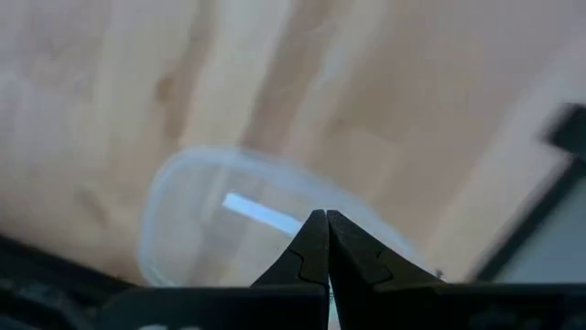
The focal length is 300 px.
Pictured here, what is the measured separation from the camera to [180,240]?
21.2 cm

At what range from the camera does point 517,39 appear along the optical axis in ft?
0.49

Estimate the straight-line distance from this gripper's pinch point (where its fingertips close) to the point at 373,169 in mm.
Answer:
82

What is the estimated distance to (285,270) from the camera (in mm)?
63

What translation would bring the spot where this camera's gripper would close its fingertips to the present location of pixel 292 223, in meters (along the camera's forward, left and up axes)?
(0.089, 0.012, -0.017)

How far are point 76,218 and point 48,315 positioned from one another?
7.4 centimetres

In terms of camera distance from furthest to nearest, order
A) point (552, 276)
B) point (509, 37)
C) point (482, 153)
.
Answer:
point (552, 276), point (482, 153), point (509, 37)

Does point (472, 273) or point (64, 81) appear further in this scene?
point (472, 273)

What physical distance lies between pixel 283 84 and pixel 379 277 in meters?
0.13

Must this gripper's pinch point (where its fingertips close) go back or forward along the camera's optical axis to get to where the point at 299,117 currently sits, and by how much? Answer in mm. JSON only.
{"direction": "forward", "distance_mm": 64}

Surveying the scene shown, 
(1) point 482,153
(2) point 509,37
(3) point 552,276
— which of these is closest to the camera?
(2) point 509,37

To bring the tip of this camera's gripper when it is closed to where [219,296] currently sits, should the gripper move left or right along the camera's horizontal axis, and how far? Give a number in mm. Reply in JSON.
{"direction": "left", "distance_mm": 19}

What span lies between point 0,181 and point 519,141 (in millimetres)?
340

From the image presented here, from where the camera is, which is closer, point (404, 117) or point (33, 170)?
point (404, 117)

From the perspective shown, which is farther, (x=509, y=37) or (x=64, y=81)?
(x=64, y=81)

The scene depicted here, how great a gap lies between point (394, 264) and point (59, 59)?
0.21 metres

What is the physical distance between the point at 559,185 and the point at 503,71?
0.08 metres

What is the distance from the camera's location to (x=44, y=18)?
16.7 centimetres

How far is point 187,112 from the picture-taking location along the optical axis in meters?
0.18

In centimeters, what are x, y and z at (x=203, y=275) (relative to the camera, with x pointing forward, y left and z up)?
(22.2, 6.9, -8.0)

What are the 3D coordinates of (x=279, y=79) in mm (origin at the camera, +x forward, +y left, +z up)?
(167, 9, 50)

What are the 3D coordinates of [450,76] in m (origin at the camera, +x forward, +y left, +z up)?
(0.158, -0.083, 0.049)

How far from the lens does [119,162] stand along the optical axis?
0.20m

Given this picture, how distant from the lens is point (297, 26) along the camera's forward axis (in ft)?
0.51

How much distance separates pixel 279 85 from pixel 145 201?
0.12 metres

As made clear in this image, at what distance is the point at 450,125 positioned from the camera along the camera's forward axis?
0.17 metres

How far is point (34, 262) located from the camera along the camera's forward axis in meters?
0.21
